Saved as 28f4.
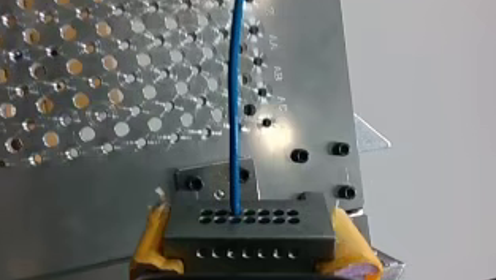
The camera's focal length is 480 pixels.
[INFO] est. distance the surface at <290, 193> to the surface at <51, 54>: 16.9 centimetres
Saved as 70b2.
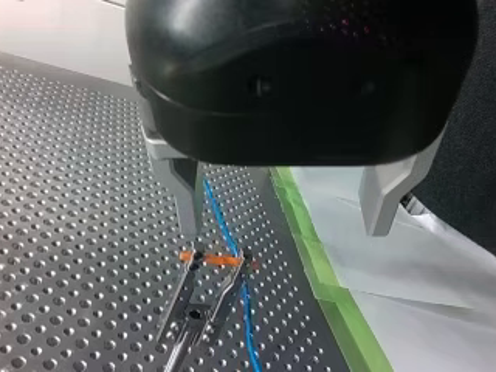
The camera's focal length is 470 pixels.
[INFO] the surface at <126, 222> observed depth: 49.1 centimetres
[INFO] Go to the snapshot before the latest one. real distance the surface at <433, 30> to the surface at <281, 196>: 18.7 centimetres
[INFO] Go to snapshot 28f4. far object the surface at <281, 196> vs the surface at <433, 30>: The surface at <433, 30>
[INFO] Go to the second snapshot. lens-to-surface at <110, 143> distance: 62.6 centimetres
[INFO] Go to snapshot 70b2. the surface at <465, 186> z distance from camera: 81.4 centimetres
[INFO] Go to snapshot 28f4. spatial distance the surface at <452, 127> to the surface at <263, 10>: 18.7 centimetres
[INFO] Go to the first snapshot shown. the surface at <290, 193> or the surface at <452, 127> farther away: The surface at <452, 127>
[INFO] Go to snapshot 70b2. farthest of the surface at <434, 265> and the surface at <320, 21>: The surface at <434, 265>
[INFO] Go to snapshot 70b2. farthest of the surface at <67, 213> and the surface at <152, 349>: The surface at <67, 213>
